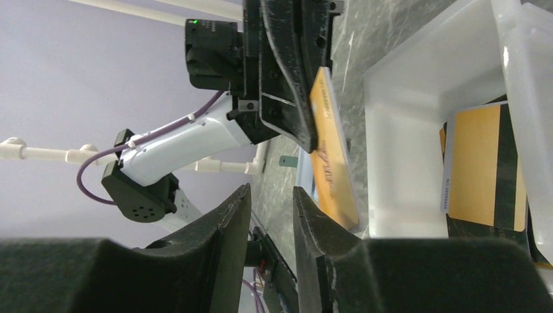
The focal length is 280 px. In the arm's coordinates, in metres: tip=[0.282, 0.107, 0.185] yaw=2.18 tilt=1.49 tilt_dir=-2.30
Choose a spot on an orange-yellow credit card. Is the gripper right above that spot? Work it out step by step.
Orange-yellow credit card: at (328, 156)
Spot straight below the gripper: (484, 216)
Offset right in the image ≈ 0.014 m, ignoring height (the point only appears left of the landing spot because of the viewpoint)
Offset up in the image ≈ 0.018 m
Image right, in the arm's axes = (cos(yaw), sin(yaw)) = (cos(2.18), sin(2.18)) = (-0.572, 0.820)
Image up, in the arm's axes = (-sin(yaw), cos(yaw)) = (-0.820, -0.572)
Move = offset right × image right + offset up × image up = 0.014 × (-0.572, 0.820) + 0.018 × (-0.820, -0.572) = (-0.023, 0.001) m
Target = tip + move = (0.282, 0.107) + (-0.023, 0.001) = (0.259, 0.108) m
Distance to move = √((-0.023)² + 0.001²) = 0.023 m
Lined up (within 0.02 m)? 0.023 ≥ 0.02, so no
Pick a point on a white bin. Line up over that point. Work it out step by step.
White bin: at (477, 55)
Spot straight below the gripper: (484, 216)
Offset right in the image ≈ 0.043 m, ignoring height (the point only appears left of the landing spot because of the viewpoint)
Offset up in the image ≈ 0.105 m
Image right, in the arm's axes = (cos(yaw), sin(yaw)) = (cos(2.18), sin(2.18)) = (-0.572, 0.820)
Image up, in the arm's axes = (-sin(yaw), cos(yaw)) = (-0.820, -0.572)
Move = offset right × image right + offset up × image up = 0.043 × (-0.572, 0.820) + 0.105 × (-0.820, -0.572) = (-0.111, -0.025) m
Target = tip + move = (0.282, 0.107) + (-0.111, -0.025) = (0.171, 0.082) m
Distance to move = √((-0.111)² + (-0.025)²) = 0.114 m
Lined up before moving (within 0.02 m)? 0.114 ≥ 0.02, so no
